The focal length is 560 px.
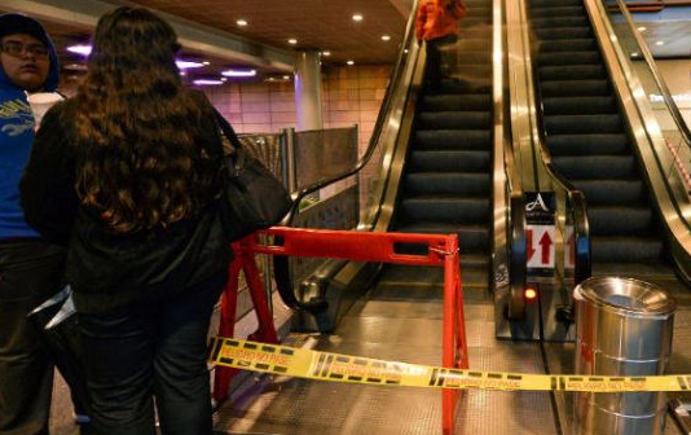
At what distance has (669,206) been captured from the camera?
16.6 ft

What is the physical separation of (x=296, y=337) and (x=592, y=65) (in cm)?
596

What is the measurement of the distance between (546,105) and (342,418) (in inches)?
208

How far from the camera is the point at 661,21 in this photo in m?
11.0

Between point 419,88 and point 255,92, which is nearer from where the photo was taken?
point 419,88

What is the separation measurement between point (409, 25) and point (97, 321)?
767cm

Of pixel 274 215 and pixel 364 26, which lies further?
pixel 364 26

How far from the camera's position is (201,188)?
5.99ft

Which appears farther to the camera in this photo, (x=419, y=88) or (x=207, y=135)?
(x=419, y=88)

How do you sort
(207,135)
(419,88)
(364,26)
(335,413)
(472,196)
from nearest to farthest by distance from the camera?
(207,135), (335,413), (472,196), (419,88), (364,26)

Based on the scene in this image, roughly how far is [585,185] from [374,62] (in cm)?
1499

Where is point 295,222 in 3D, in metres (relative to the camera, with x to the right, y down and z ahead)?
(-0.39, 0.04, 4.43)

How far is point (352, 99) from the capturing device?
21.0 m

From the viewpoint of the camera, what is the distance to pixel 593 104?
6742mm

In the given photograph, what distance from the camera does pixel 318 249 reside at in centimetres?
298

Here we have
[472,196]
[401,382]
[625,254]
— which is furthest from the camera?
[472,196]

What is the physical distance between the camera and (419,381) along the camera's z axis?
224 cm

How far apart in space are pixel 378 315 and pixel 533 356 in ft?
3.94

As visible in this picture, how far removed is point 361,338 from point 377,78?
17.7 m

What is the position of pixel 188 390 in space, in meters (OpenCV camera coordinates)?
(-0.56, 0.62, 2.01)

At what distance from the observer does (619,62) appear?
7080 mm

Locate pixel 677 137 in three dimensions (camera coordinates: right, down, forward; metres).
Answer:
(3.40, -0.82, 5.81)

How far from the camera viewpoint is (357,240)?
288 cm
